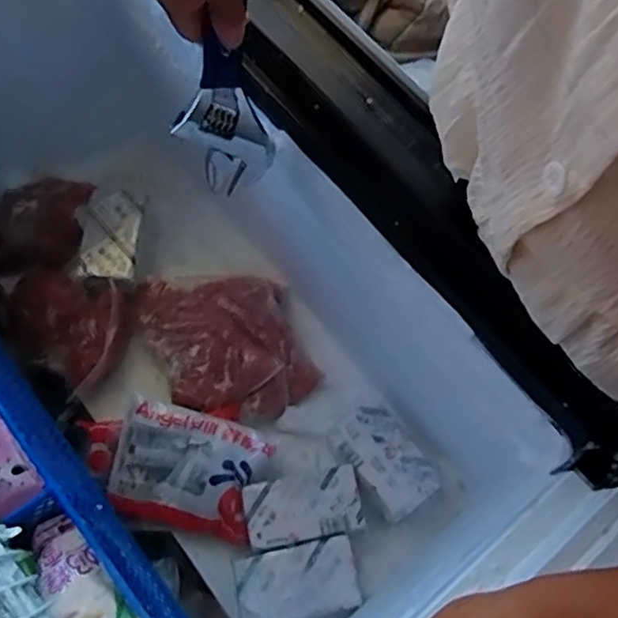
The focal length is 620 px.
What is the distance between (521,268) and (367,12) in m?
0.85

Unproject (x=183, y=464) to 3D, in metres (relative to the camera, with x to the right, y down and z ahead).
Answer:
(-0.134, 0.166, 0.662)

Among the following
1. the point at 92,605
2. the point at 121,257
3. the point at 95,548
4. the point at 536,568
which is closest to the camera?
the point at 536,568

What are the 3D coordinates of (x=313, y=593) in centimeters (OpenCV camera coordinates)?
(0.4, 27.5, 59.1)

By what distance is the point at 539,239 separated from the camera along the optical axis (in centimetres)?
24.3

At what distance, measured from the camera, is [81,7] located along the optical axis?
2.117ft

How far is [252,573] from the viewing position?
1.962 feet

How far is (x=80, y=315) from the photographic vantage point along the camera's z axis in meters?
0.76

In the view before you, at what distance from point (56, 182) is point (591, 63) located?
74.0cm

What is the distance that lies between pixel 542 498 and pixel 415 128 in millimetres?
264

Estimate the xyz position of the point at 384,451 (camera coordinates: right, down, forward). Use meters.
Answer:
(0.080, 0.151, 0.648)

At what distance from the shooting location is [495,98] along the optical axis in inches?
8.99

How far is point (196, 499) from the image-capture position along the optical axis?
658 millimetres

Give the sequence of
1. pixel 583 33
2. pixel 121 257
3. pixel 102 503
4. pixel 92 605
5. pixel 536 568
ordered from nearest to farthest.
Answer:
pixel 583 33
pixel 536 568
pixel 92 605
pixel 102 503
pixel 121 257

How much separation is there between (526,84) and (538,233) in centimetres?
5.8

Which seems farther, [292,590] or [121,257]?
[121,257]

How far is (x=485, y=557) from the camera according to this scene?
36.3 cm

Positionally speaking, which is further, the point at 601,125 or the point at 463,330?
the point at 463,330

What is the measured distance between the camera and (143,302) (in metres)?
0.75

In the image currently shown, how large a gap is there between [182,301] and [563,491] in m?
0.48

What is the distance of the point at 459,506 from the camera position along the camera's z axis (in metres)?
0.66

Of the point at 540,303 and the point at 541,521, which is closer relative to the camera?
the point at 540,303

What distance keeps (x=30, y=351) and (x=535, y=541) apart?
1.993ft
